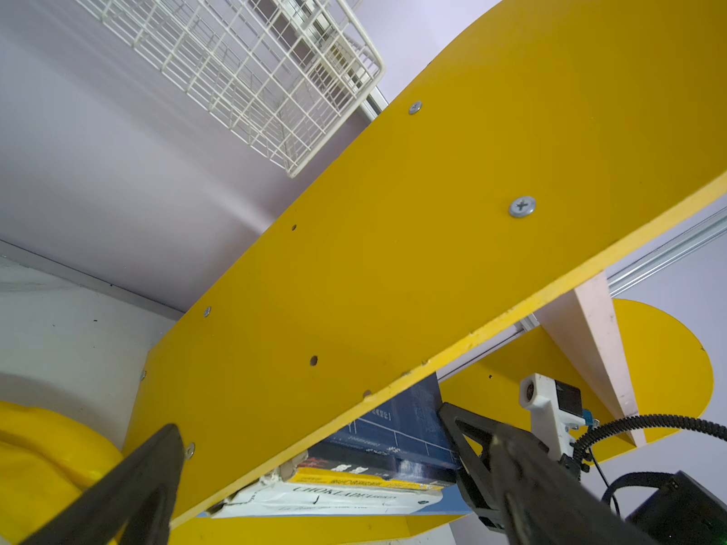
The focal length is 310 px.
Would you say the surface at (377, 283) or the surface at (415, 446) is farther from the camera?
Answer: That would be the surface at (415, 446).
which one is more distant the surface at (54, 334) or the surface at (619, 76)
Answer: the surface at (54, 334)
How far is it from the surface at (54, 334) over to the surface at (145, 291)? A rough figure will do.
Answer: I get 13 cm.
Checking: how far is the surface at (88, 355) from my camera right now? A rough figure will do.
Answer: The surface at (88, 355) sits about 32 cm away.
